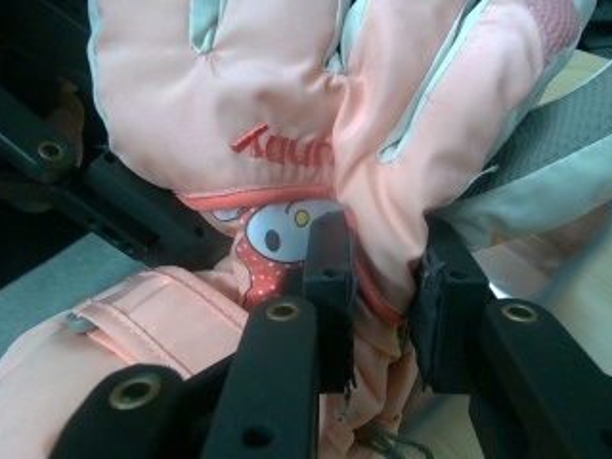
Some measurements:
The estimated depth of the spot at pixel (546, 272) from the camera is 28.0 cm.
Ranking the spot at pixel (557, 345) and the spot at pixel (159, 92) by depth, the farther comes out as the spot at pixel (159, 92).
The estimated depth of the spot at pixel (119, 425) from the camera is 5.0 cm.
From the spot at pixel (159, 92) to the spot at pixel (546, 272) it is 28.1 cm.
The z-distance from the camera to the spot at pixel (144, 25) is 9.3 cm.
